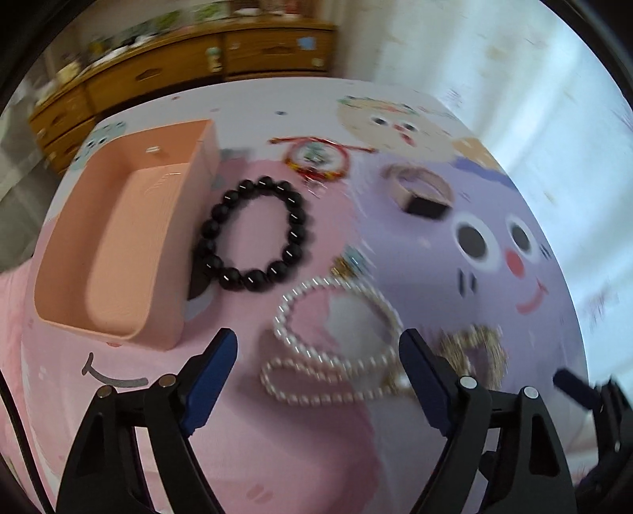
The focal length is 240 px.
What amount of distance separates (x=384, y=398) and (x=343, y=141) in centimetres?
24.3

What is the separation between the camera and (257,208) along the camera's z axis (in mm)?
185

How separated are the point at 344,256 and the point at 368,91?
0.333 meters

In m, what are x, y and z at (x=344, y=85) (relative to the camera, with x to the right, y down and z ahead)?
(0.050, -0.307, 0.322)

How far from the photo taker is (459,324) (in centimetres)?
16.1

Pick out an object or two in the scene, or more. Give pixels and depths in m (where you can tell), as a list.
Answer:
- pearl necklace [280, 320]
- black bead bracelet [297, 222]
- red string bracelet [317, 158]
- peach box [119, 237]: 0.157 m

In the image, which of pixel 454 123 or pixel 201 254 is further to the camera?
pixel 454 123

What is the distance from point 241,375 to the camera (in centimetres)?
13.1

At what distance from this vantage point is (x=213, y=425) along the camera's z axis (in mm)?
115

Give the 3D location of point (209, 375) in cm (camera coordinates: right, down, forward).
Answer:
(-3.9, 4.0, 7.9)

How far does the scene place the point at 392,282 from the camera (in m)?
0.170

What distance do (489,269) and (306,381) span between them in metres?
0.191

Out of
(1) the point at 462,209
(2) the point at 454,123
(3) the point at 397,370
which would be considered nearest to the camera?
(3) the point at 397,370

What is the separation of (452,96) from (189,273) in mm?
526

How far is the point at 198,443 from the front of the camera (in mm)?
107

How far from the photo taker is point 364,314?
0.157 metres

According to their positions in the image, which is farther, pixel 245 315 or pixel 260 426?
pixel 245 315

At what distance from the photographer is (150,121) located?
23.8 cm
